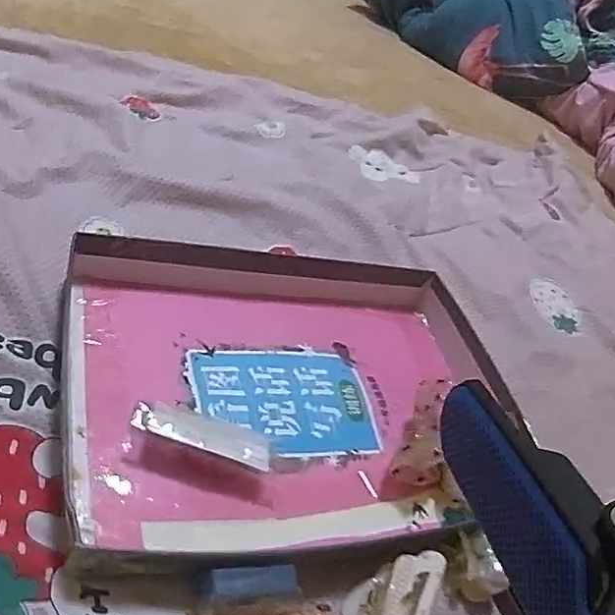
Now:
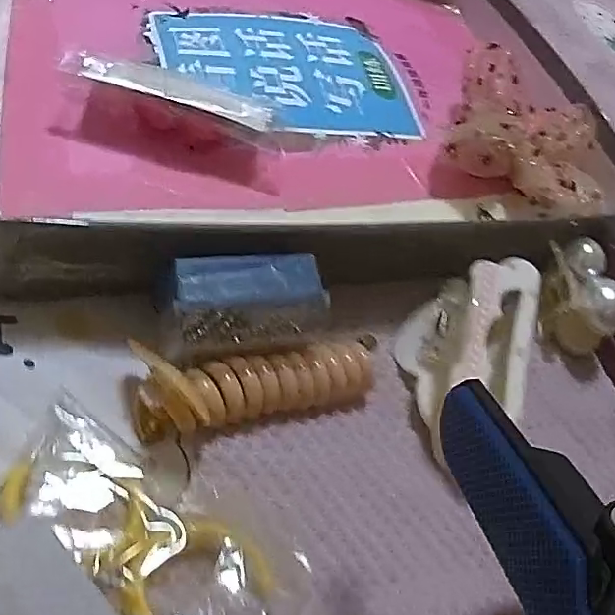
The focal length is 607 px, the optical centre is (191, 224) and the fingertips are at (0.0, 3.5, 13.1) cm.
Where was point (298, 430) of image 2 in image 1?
out of view
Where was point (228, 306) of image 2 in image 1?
[241, 596]
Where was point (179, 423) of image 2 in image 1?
out of view
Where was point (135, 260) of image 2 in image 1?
[183, 563]
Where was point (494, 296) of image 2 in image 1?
[410, 577]
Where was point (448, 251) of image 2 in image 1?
[383, 547]
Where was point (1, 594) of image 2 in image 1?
out of view
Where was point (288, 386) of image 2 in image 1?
out of view
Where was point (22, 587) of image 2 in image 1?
out of view
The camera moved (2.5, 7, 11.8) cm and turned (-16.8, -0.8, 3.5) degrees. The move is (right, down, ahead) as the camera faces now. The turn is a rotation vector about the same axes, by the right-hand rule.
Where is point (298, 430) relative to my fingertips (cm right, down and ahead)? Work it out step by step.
In image 1: out of view, so can't triangulate
Depth by eye ≈ 17.0 cm
Right of the camera ≈ 3.2 cm
Down from the camera ≈ 6.1 cm
From the fingertips = (right, down, depth) - fingertips = (3.2, 6.1, 17.0) - (0.0, 3.5, 13.1) = (3.2, 2.6, 3.9) cm
Would the fingertips close on that exact spot? no
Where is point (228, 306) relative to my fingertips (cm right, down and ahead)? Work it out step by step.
In image 1: (241, 596)
Lens distortion: too large to triangulate
Depth by eye ≈ 15.9 cm
Right of the camera = (x - centre x) × depth / focal length = (228 - 191) × 15.9 / 607 = 1.0 cm
Down from the camera = (y - centre y) × depth / focal length = (306 - 224) × 15.9 / 607 = 2.1 cm
From the fingertips = (right, down, depth) - fingertips = (1.0, 2.1, 15.9) - (0.0, 3.5, 13.1) = (1.0, -1.4, 2.8) cm
Would the fingertips close on that exact spot? no
